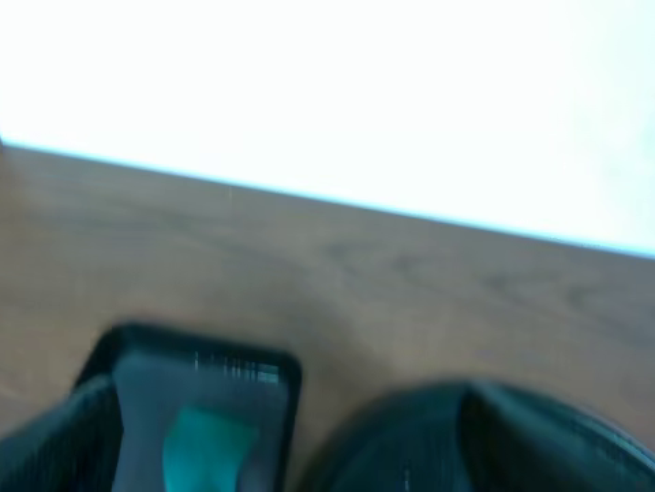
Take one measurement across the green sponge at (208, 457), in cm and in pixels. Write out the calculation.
Physical size ≈ 6.2 cm
Edges: (164, 443), (239, 468)
Size in pixels = √((239 - 164)² + (468 - 443)²) = 79 px
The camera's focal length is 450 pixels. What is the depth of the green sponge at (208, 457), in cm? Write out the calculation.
Distance = focal length · physical size / size in pixels = 450 · 6.2 / 79 = 35.3 cm
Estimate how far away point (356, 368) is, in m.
0.44
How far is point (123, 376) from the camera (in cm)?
41.5
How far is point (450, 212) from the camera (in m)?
0.59
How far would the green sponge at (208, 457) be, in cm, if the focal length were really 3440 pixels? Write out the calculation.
Distance = focal length · physical size / size in pixels = 3440 · 6.2 / 79 = 270.0 cm
